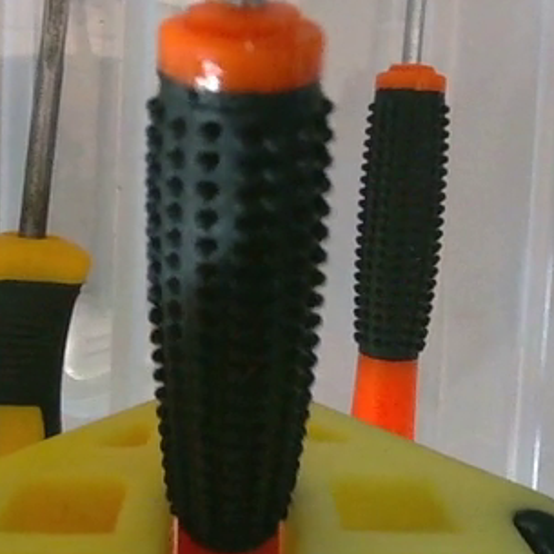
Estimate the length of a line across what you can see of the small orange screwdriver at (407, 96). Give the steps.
Real size ≈ 1.1 cm
Opposite edges: (375, 94), (445, 99)
Apparent size = √((445 - 375)² + (99 - 94)²) = 70 px
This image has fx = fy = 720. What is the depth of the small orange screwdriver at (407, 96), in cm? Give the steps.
Distance from the camera = focal length · real size / apparent size = 720 · 1.1 / 70 = 11.3 cm
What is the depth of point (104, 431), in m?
0.079
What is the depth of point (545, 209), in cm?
25.8
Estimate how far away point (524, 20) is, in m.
0.249
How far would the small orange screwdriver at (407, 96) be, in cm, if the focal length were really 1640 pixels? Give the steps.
Distance from the camera = focal length · real size / apparent size = 1640 · 1.1 / 70 = 25.8 cm
